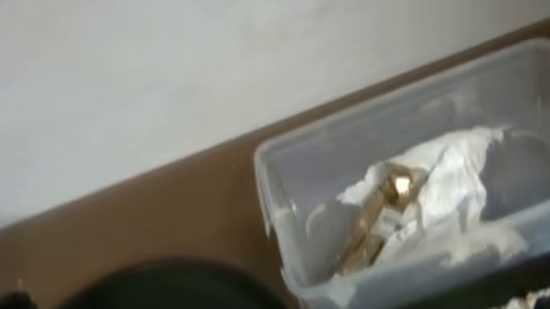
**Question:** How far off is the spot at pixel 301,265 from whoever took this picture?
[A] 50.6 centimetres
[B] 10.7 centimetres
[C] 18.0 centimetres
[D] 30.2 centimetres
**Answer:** A

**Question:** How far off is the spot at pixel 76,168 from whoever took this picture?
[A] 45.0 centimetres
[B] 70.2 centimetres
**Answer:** B

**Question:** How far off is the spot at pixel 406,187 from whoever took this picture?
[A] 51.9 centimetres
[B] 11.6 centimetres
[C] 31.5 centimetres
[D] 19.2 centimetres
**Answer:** A

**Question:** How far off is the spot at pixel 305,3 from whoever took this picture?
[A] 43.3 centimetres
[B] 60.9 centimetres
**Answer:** B

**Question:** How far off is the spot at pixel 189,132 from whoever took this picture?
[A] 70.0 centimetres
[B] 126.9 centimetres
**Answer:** A

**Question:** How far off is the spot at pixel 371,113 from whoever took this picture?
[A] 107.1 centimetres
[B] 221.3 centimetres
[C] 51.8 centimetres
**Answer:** C

